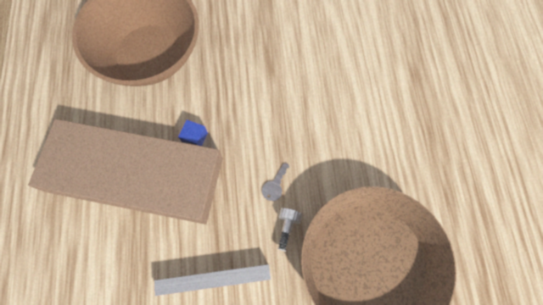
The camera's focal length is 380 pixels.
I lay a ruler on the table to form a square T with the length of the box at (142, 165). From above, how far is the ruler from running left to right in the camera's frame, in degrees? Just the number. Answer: 79
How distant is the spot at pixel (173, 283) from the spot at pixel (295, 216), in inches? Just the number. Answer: 5.5
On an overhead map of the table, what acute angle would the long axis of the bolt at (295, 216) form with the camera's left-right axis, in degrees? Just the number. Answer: 74
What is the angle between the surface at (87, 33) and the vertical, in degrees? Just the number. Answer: 26
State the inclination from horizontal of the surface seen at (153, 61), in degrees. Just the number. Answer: 0
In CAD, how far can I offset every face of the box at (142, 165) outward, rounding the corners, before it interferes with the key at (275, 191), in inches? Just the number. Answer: 2.0
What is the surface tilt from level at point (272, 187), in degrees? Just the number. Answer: 0
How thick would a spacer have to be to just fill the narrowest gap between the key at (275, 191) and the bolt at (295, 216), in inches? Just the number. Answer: 0.5
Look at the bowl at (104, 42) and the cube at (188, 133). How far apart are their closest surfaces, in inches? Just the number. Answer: 2.0
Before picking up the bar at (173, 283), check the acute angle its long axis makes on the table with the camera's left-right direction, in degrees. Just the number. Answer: 8
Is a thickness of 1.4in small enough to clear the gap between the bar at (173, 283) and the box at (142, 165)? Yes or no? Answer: yes
